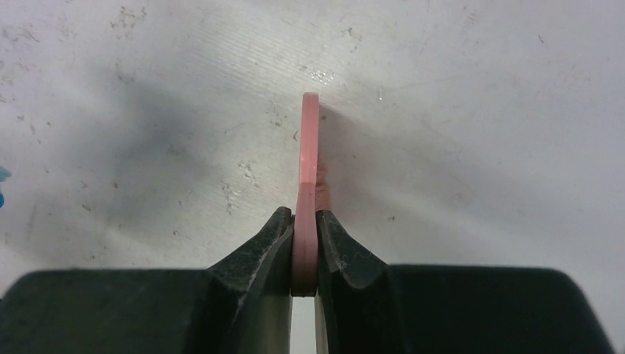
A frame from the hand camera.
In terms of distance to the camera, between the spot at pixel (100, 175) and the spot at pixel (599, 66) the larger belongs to the spot at pixel (100, 175).
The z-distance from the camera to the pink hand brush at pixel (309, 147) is 172 mm.
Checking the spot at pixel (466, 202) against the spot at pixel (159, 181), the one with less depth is the spot at pixel (466, 202).
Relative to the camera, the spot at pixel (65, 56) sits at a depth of 308 mm.
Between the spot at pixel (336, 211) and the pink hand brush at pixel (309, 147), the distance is 128 mm.
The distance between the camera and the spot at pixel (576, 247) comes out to 260 mm.
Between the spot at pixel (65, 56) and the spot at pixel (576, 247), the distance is 493 mm.
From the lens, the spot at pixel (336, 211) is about 288 mm away.
